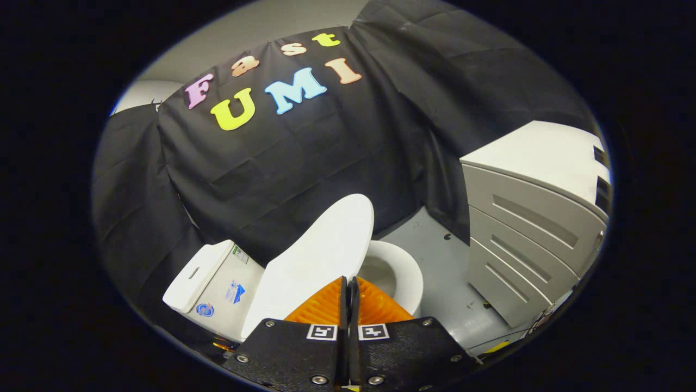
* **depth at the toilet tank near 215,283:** 11.6 in
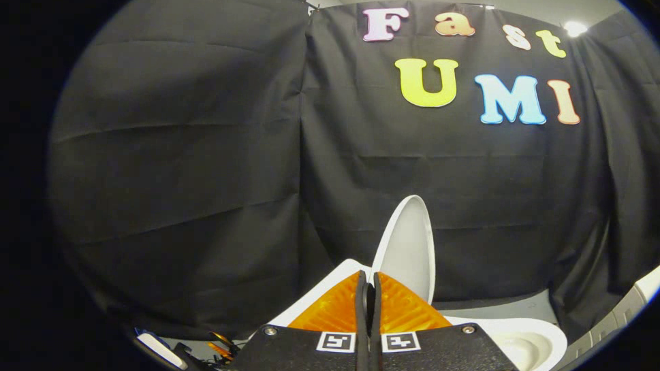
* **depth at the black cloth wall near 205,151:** 26.6 in
